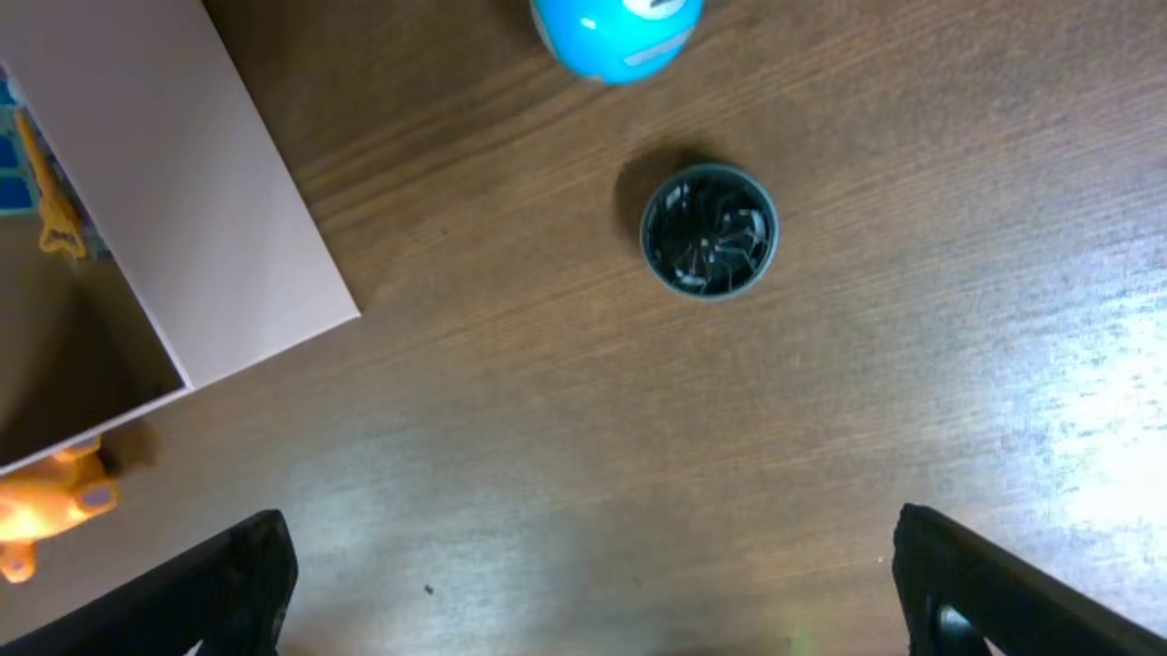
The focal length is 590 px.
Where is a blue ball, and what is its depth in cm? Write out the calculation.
Location: (613, 39)
Endpoints: (544, 41), (684, 41)
Apparent span = 684 − 544 = 140 px
Real span ≈ 4.8 cm
Distance from the camera = focal length × real span ÷ apparent span = 590 × 4.8 ÷ 140 = 20.2 cm
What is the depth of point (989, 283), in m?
0.230
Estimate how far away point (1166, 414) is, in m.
0.227
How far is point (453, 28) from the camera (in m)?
0.257
